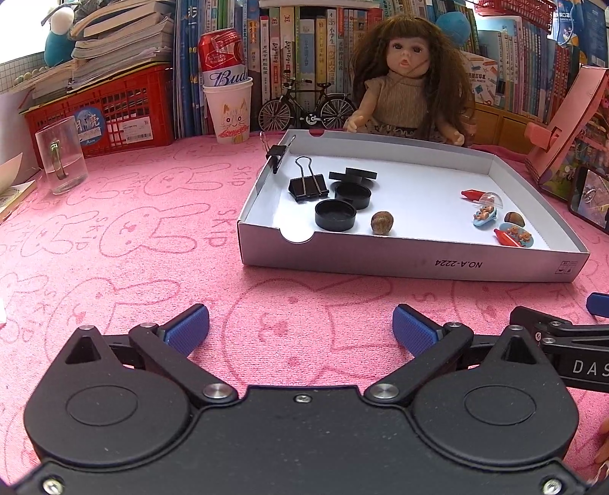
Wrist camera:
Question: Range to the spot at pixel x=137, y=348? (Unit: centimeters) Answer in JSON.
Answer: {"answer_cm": 7.7}

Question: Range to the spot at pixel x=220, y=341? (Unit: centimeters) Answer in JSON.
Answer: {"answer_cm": 14.6}

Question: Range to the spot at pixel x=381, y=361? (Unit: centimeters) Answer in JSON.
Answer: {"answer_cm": 13.7}

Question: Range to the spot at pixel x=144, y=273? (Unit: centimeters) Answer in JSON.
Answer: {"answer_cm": 18.6}

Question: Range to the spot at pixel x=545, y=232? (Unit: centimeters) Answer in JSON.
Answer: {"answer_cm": 22.3}

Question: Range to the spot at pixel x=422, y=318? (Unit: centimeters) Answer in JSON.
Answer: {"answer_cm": 11.6}

